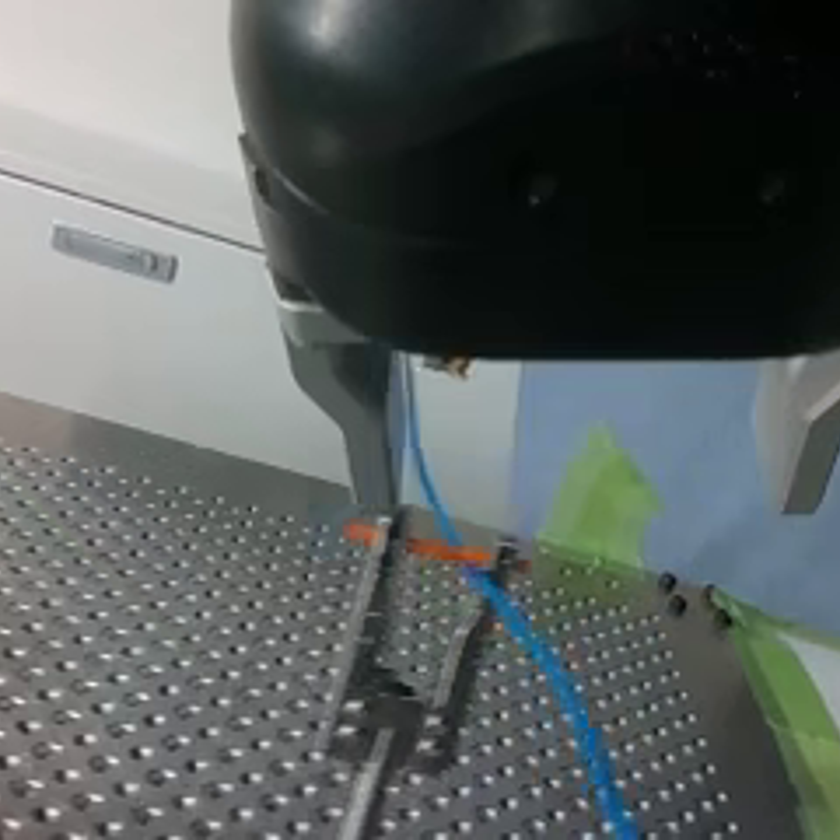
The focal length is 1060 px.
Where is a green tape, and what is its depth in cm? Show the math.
Position in the image: (607, 505)
Opposite edges: (589, 554), (629, 457)
Span in pixels = √((629 - 589)² + (554 - 457)²) = 105 px
Physical span ≈ 6.9 cm
Depth = focal length · physical span / span in pixels = 1060 · 6.9 / 105 = 69.7 cm
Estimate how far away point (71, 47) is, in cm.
116.1
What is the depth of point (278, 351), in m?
1.08
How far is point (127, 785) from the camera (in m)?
0.37
